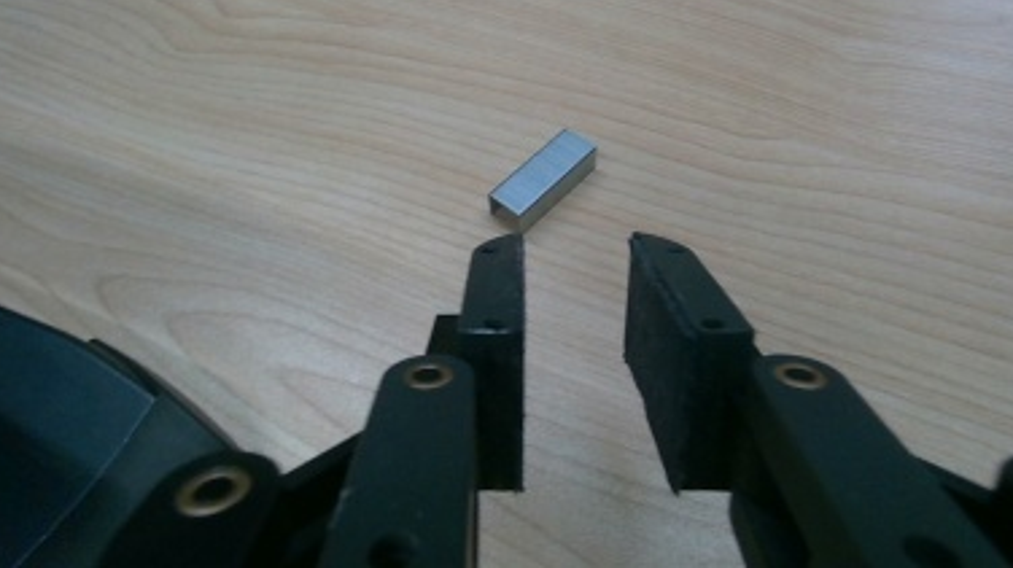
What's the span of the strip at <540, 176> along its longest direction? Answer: around 3.6 cm
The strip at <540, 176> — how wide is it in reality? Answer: around 1.5 cm
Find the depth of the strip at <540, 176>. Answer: around 17.1 cm
